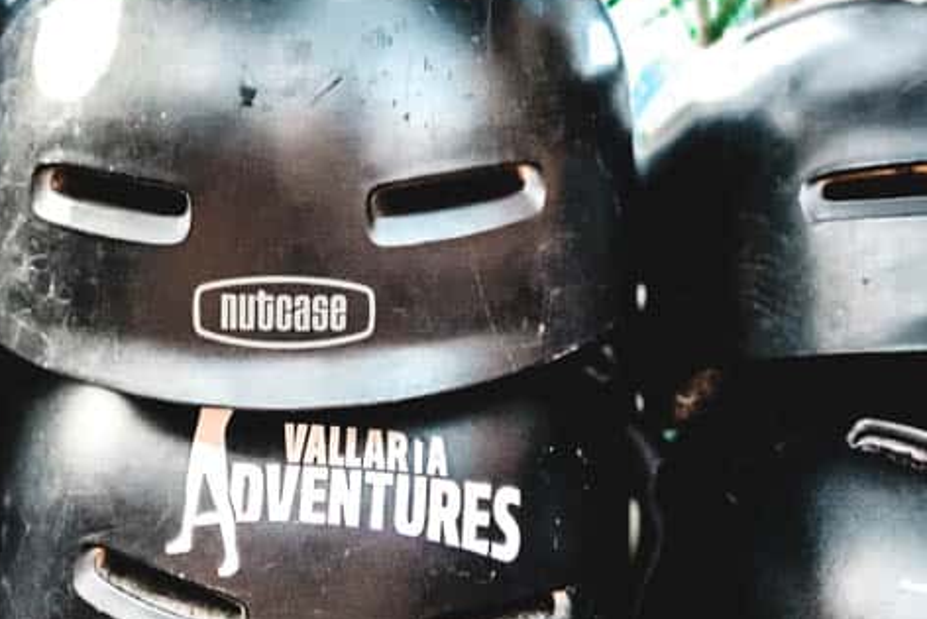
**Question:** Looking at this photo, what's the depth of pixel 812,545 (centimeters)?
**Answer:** approx. 80.0 cm

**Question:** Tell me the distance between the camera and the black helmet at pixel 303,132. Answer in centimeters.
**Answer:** approx. 79.2 cm

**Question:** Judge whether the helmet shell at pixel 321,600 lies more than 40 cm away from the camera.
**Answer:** yes

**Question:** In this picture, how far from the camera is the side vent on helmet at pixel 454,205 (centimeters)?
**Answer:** approx. 81.9 cm

